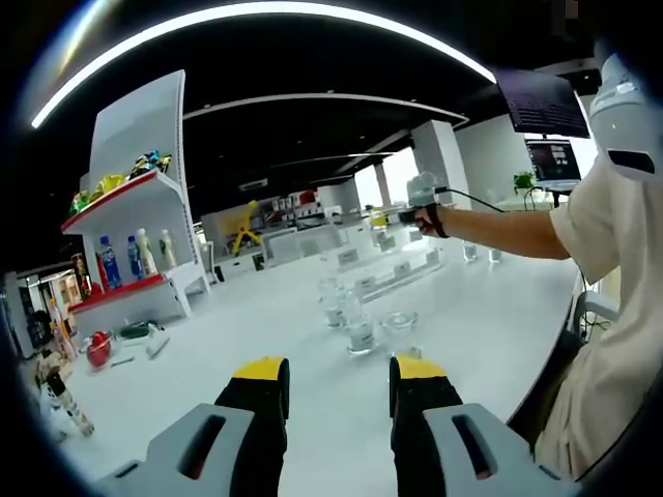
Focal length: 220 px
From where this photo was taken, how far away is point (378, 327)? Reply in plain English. Estimated at 36.5 cm.
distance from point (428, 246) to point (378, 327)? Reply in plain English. Somewhere around 32.7 cm.
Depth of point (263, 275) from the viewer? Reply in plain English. 104.0 cm or so.
